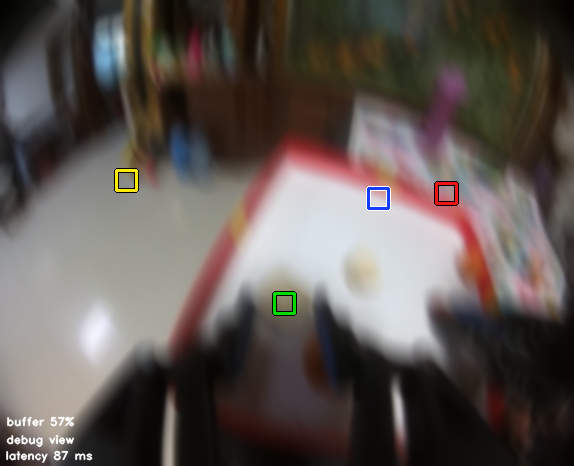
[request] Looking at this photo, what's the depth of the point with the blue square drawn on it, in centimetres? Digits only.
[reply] 24.6
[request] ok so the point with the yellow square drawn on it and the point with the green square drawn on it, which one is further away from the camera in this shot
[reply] point with the yellow square drawn on it
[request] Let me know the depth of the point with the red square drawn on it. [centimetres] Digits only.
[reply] 30.8
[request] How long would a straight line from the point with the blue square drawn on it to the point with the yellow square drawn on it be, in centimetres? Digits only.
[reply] 195.2
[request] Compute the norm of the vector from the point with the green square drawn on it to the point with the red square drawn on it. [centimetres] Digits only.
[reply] 36.7
